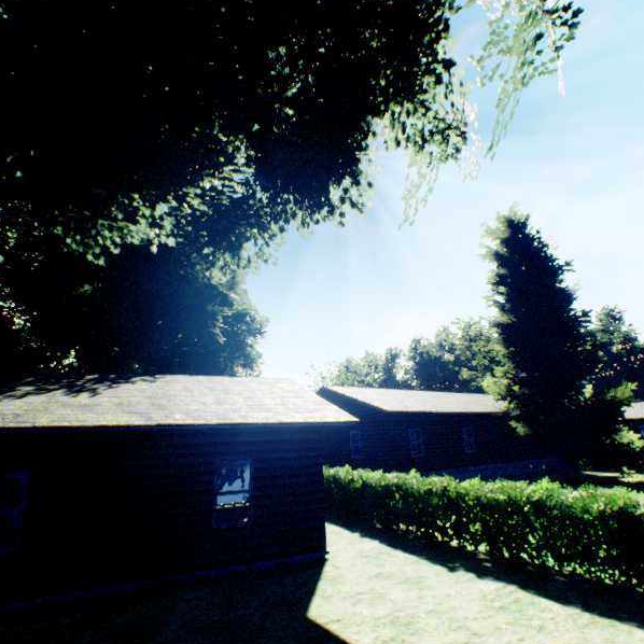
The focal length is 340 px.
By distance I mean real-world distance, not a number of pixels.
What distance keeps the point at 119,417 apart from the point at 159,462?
1.65 metres

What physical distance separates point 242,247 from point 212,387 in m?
5.41

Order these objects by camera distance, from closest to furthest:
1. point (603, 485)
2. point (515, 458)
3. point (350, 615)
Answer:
point (350, 615)
point (603, 485)
point (515, 458)

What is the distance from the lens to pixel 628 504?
22.7 feet

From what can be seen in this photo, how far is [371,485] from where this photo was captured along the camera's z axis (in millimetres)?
13187

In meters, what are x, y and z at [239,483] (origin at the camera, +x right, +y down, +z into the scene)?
(-4.41, 8.56, 18.29)

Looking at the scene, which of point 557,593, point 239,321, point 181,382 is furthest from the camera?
point 239,321

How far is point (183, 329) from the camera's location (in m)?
21.7

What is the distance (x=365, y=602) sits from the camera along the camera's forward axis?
693cm

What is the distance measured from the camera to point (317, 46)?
25.6 ft

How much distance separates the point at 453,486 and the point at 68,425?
9973 mm

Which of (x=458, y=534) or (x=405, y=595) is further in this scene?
(x=458, y=534)

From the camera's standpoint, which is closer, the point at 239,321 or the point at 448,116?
the point at 448,116

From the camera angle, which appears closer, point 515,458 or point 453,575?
point 453,575

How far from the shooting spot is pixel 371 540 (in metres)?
11.2

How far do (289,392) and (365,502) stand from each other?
529 cm

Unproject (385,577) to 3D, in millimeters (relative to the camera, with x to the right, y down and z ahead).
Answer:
(1467, 5991, 8131)

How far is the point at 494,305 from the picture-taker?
26.9 m

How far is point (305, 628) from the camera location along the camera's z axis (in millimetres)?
6046

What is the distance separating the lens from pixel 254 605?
694cm

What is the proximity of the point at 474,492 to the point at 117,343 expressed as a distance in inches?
1012

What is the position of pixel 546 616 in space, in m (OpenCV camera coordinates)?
(3.97, 5.22, 6.21)

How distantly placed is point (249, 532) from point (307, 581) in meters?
1.89
